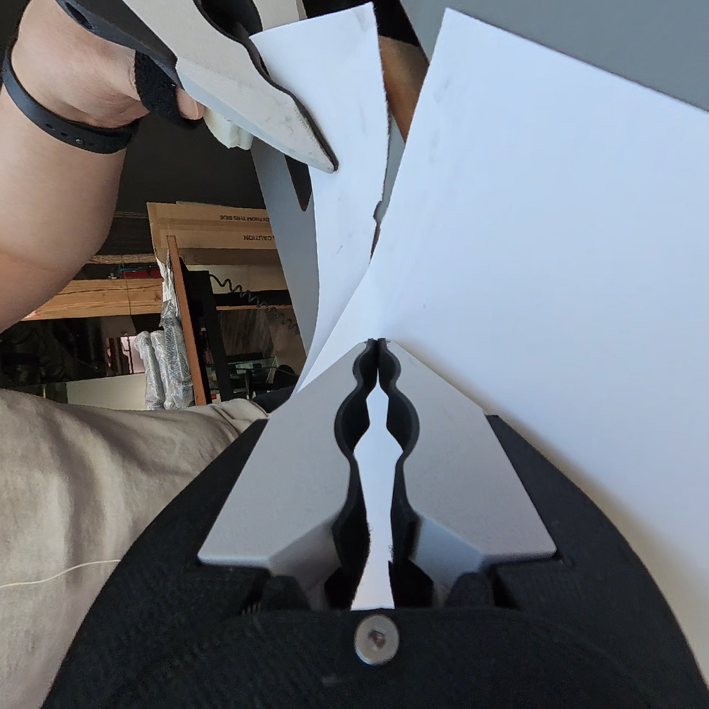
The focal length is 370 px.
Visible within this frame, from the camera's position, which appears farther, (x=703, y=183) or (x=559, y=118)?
(x=559, y=118)

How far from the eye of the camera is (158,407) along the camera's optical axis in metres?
1.60

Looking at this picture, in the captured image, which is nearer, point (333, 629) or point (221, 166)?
point (333, 629)

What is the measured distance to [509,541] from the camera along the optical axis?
0.06 m

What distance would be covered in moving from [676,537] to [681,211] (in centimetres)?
5.8

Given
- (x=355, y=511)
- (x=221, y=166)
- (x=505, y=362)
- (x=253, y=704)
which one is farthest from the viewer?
(x=221, y=166)

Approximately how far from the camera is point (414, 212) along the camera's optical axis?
0.422 ft

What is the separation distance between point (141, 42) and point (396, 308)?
0.430ft

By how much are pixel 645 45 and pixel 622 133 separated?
1.2 centimetres

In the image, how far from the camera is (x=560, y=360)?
8.2 cm

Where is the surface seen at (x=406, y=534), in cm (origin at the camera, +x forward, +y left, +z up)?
(7.3, -1.1, -3.8)

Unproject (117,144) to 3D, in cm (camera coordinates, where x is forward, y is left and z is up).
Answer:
(27.6, 15.7, 13.8)

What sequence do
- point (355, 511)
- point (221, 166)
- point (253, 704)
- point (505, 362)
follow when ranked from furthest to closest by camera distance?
point (221, 166)
point (505, 362)
point (355, 511)
point (253, 704)

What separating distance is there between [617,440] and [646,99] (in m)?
0.06

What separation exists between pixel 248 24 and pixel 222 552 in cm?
20.0

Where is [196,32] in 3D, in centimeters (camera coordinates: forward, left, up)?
(15.2, 5.7, 11.7)

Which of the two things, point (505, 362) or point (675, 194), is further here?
point (505, 362)

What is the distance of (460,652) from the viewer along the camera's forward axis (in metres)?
0.04

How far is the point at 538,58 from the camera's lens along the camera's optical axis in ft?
0.27

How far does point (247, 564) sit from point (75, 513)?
37.2cm

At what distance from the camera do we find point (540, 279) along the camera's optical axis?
85mm

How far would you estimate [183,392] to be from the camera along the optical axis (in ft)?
4.60

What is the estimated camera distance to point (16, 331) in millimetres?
4388
